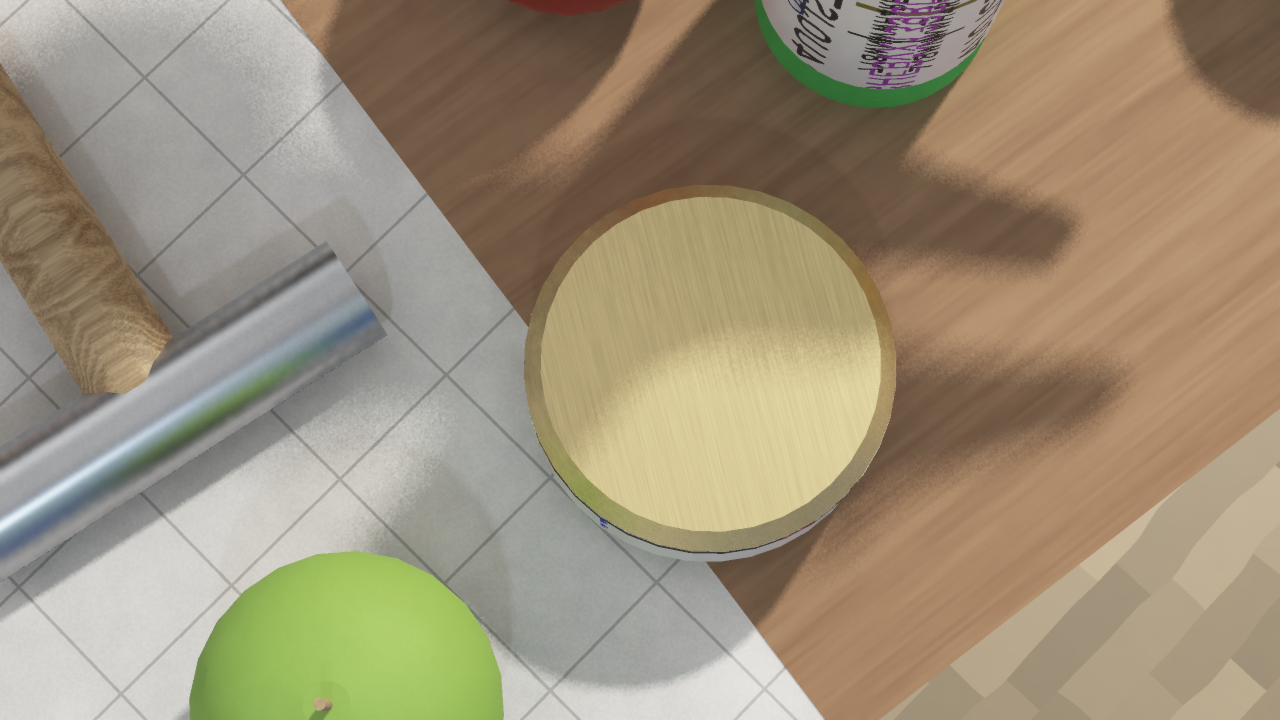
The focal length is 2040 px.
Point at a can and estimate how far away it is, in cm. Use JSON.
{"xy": [709, 372], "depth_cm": 46.0}
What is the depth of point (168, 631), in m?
0.484
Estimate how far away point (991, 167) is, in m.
0.505
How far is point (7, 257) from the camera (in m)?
0.479
